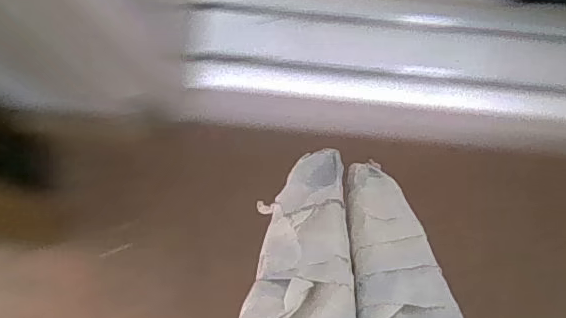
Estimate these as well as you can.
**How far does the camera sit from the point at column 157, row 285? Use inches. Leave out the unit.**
22.0

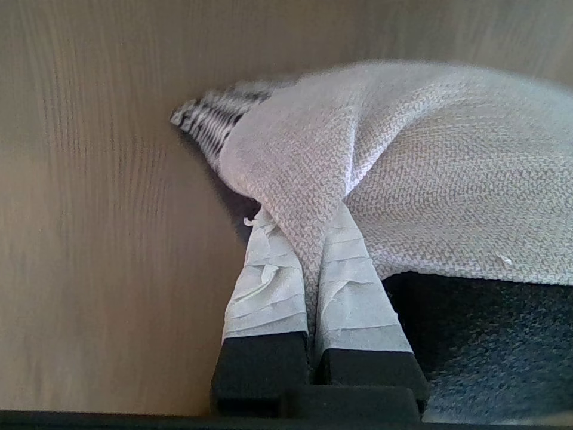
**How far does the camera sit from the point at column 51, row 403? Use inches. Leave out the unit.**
18.2

